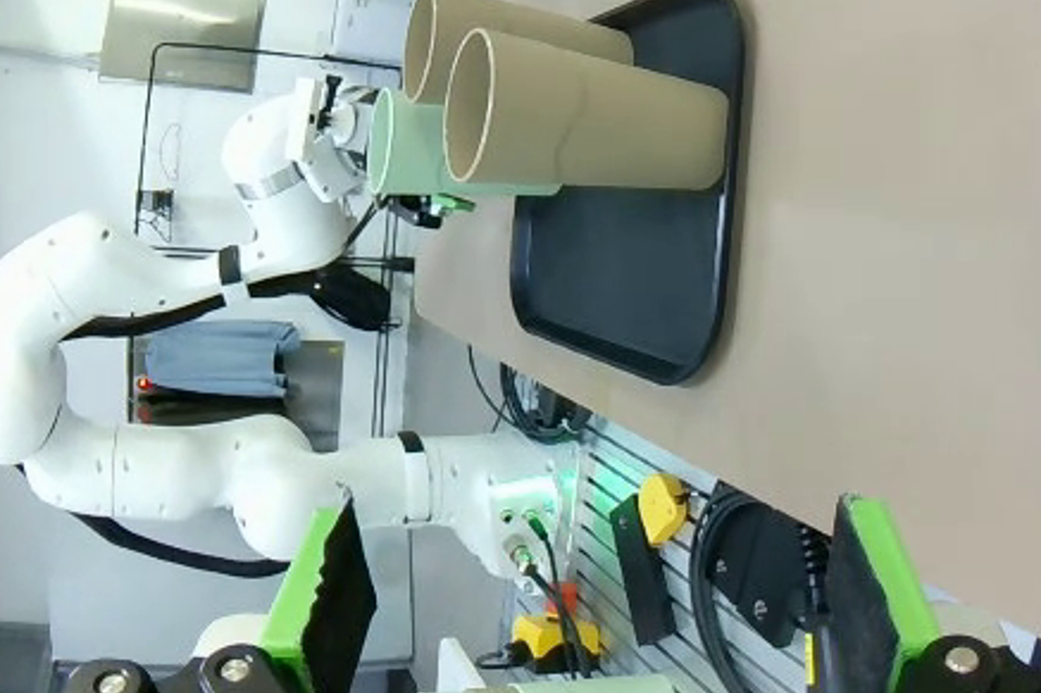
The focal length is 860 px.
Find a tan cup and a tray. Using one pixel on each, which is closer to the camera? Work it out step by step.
Tan cup: at (537, 115), depth ≈ 44.4 cm
Tray: at (620, 270), depth ≈ 63.3 cm
Comparison: 44.4 < 63.3
Answer: tan cup
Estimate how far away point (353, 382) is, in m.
4.434
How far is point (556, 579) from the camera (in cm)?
95.7
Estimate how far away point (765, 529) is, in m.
0.666
